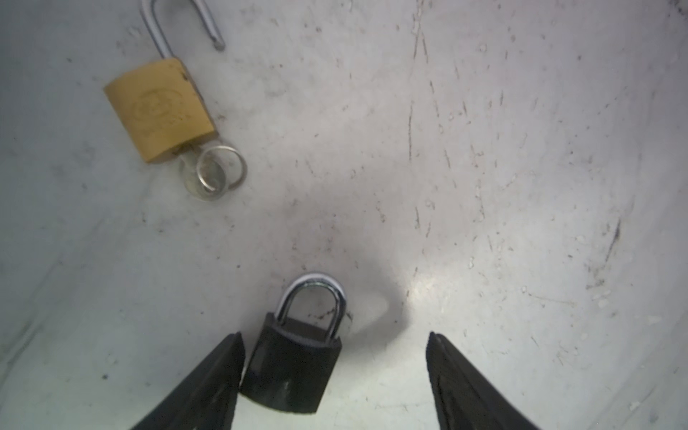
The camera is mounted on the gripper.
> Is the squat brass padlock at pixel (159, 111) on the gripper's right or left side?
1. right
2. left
2
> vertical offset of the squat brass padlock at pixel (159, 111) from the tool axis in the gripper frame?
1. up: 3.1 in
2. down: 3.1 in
1
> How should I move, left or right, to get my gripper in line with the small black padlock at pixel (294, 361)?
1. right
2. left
2
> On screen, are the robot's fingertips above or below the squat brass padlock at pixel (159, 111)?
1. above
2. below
2
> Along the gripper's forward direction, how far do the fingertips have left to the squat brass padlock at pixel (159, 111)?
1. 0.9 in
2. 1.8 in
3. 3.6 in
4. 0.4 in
1
